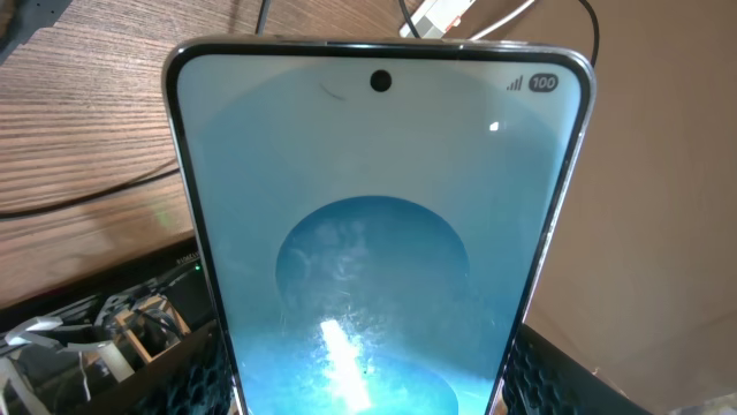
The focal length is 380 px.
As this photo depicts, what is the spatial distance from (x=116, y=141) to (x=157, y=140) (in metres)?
0.03

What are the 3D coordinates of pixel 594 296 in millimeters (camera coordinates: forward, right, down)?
(743, 453, 177)

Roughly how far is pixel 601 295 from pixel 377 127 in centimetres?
83.7

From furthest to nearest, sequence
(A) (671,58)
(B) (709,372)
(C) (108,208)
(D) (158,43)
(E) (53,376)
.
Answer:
1. (B) (709,372)
2. (A) (671,58)
3. (E) (53,376)
4. (C) (108,208)
5. (D) (158,43)

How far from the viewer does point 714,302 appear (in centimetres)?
65.7

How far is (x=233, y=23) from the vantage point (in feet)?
0.72

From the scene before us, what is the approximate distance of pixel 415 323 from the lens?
0.269 ft

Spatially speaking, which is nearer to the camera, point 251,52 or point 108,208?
point 251,52

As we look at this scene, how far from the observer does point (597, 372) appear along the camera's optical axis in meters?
0.79

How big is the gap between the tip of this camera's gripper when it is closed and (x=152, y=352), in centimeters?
44.8

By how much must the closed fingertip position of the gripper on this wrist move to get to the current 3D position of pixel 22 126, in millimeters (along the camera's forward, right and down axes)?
(84, -167, -74)

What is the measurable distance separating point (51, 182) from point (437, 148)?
256 mm

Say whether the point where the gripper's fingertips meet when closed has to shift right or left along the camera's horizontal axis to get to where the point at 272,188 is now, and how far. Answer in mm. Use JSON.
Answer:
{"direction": "left", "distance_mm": 16}

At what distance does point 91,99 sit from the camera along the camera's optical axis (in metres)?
0.19

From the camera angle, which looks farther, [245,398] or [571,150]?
[245,398]

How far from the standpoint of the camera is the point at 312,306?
0.08m

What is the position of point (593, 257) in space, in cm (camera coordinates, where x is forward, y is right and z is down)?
(72.3, 43.8, 9.6)

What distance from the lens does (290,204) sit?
0.225 feet

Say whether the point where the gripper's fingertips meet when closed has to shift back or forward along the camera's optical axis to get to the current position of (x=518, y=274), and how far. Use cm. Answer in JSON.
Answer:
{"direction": "back", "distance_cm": 1.9}

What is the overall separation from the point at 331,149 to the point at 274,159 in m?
0.01

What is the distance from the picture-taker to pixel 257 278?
0.08 meters

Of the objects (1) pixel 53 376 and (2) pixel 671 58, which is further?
(2) pixel 671 58

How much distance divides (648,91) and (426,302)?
732 mm

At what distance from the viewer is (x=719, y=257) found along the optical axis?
0.63 metres

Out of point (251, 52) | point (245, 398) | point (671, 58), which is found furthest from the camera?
point (671, 58)

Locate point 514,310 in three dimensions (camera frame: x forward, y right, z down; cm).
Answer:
(8.0, 3.1, 2.2)
